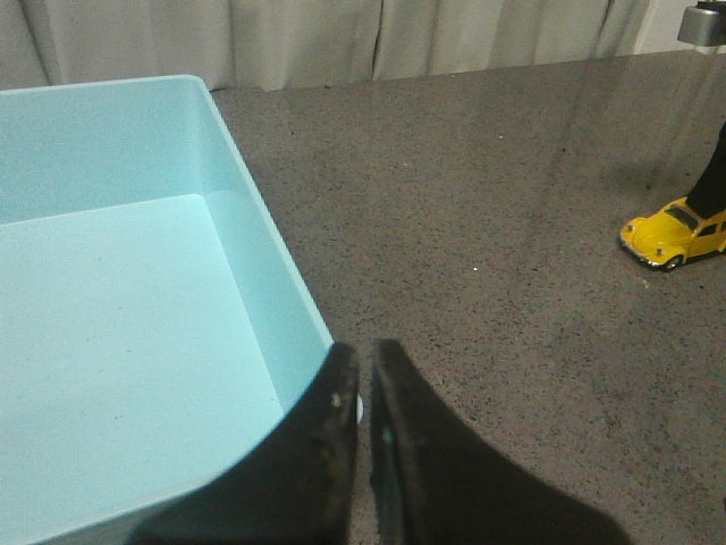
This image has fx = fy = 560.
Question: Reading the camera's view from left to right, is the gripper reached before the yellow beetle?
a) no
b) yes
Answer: b

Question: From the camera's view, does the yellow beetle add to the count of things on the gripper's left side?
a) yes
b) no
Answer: b

